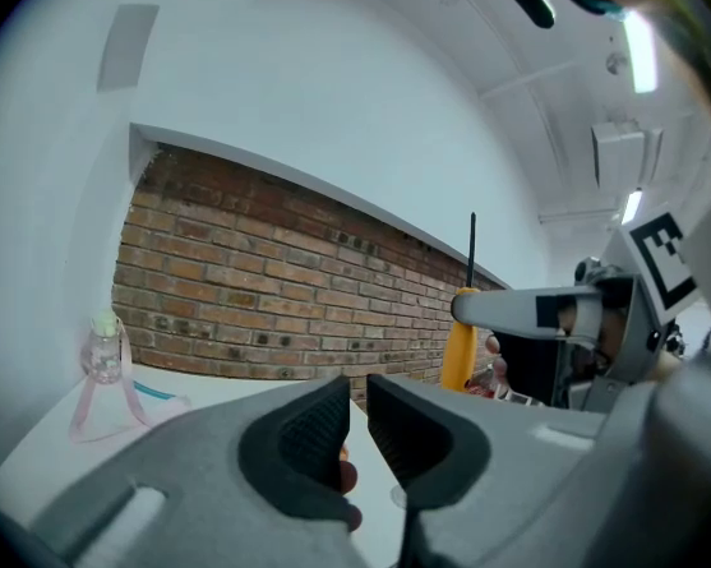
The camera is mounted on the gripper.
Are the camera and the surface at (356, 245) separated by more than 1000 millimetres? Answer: no
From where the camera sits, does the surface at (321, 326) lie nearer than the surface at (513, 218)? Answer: yes
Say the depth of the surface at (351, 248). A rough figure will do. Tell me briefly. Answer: Approximately 750 millimetres.
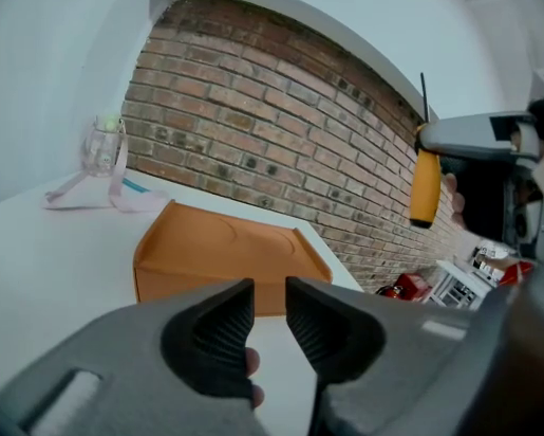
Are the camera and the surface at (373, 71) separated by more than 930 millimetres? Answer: no
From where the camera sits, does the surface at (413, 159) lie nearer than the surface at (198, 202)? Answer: no
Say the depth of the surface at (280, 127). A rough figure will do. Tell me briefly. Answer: Approximately 489 millimetres.
